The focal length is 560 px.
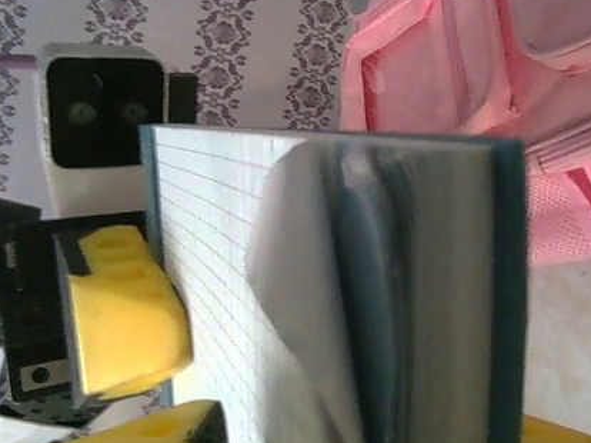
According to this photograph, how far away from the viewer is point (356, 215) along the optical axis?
0.201 feet

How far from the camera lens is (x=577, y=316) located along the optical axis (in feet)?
1.21

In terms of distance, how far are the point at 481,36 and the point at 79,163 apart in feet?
0.75

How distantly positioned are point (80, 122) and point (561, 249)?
28.5cm

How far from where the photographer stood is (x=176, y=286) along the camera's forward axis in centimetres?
16.5

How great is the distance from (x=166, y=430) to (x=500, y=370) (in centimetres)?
4.9

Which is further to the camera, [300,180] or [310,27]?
[310,27]

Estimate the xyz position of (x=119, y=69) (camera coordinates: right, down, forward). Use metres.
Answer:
(-0.064, -0.055, 0.207)

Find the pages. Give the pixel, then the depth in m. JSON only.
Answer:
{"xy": [303, 337], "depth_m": 0.066}

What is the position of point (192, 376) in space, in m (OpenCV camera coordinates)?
(-0.028, 0.042, 0.156)

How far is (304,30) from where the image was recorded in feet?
2.57

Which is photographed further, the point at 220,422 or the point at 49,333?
the point at 49,333

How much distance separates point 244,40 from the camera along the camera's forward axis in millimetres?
768

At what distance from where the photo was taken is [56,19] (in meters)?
0.70

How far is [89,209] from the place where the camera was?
0.718 feet

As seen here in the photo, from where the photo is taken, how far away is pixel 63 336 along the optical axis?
0.21 meters

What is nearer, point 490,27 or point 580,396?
point 490,27

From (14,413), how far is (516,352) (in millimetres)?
354
